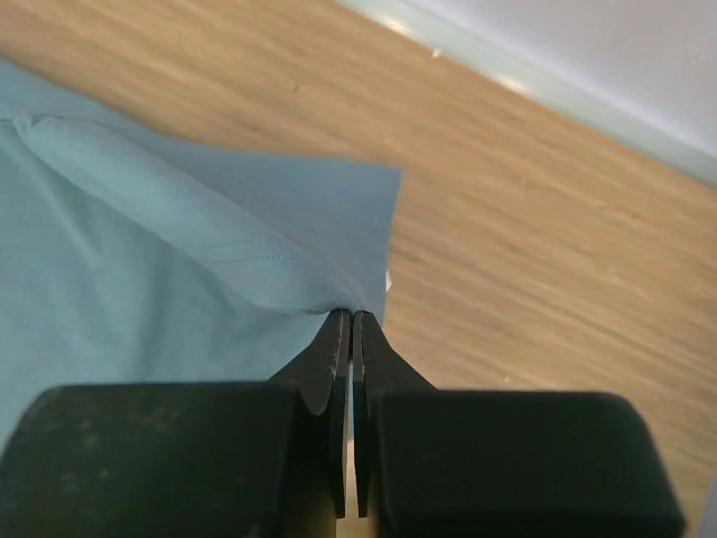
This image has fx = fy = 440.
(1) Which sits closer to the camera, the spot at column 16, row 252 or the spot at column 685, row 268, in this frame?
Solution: The spot at column 16, row 252
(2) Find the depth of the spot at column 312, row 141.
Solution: 32.4 cm
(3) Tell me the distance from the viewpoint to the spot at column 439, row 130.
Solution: 33.6 cm
